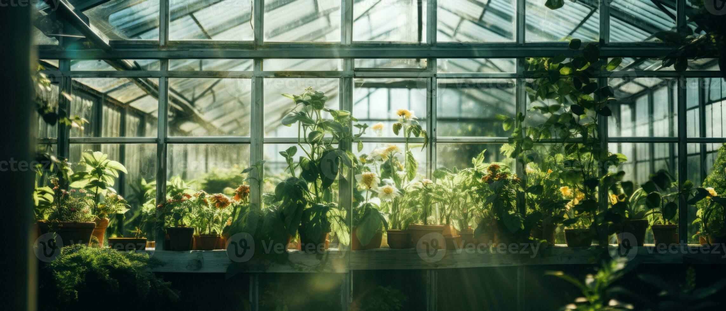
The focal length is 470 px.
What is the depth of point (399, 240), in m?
3.873
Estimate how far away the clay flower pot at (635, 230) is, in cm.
395.5
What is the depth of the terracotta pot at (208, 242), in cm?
391.2
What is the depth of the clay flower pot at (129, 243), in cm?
402.0
